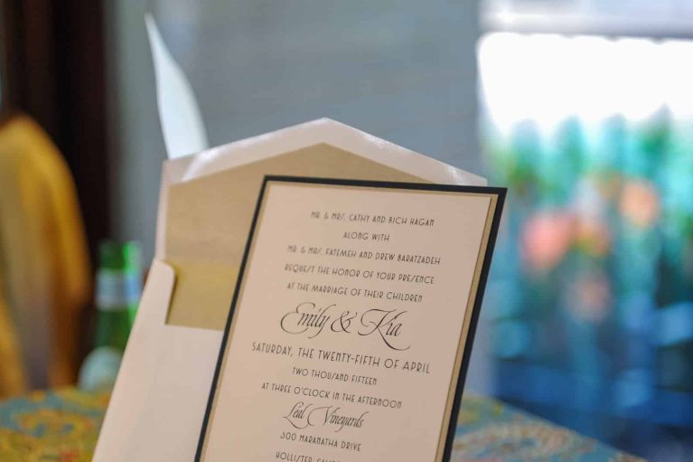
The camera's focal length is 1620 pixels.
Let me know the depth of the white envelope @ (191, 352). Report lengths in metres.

Roughly 0.753 metres.

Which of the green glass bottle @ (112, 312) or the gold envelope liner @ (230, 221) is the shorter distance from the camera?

The gold envelope liner.

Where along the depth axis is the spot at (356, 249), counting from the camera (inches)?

Roughly 28.1 inches.

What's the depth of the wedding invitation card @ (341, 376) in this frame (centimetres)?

Roughly 69.9 centimetres.

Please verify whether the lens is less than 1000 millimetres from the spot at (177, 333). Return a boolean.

True

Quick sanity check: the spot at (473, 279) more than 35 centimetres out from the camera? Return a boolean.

True

